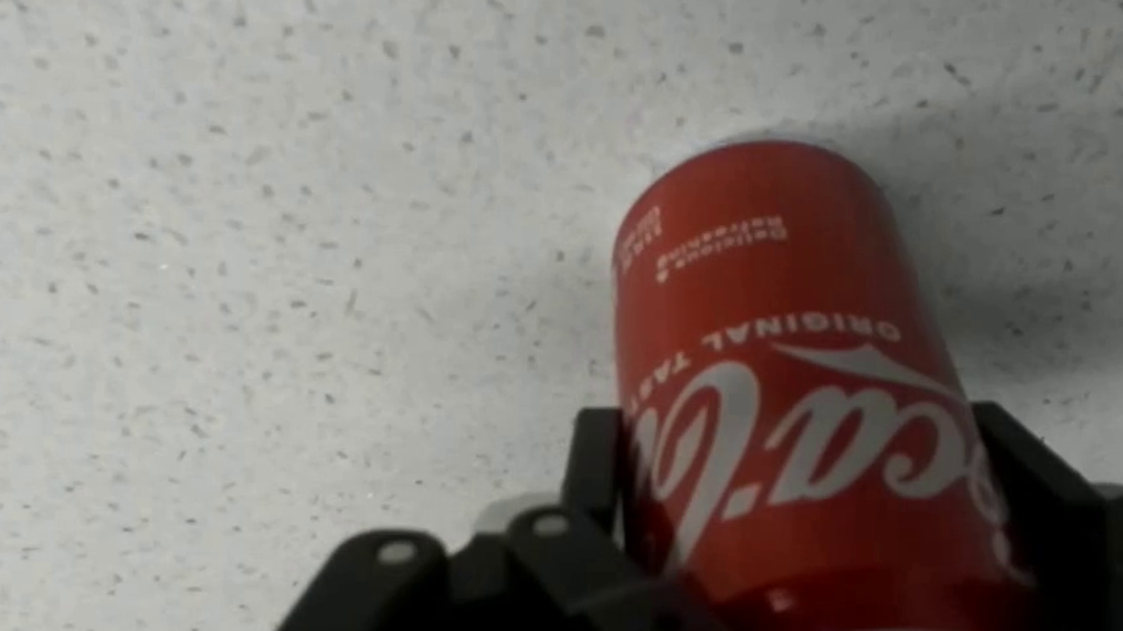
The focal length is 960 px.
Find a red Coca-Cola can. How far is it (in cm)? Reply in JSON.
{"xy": [816, 498], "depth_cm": 12.5}
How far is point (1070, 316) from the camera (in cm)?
21.5
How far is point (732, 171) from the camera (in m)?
0.17
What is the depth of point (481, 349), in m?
0.21
